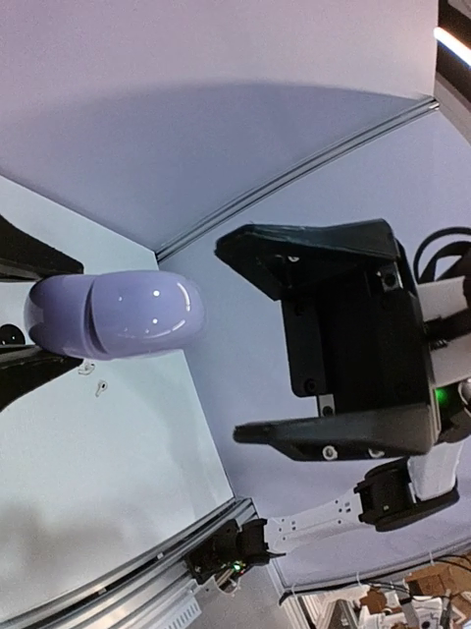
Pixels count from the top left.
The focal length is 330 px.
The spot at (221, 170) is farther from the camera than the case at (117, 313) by 27.7 in.
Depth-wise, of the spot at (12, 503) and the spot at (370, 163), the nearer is the spot at (12, 503).
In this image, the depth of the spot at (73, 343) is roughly 2.8 in.
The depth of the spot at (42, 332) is 2.8 in.
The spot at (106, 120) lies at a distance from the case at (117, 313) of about 24.2 in.
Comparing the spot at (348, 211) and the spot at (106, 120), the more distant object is the spot at (348, 211).
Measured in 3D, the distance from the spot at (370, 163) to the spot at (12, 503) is 39.8 in.
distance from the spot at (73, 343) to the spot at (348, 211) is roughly 32.4 in
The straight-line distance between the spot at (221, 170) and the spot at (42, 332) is 30.9 in.
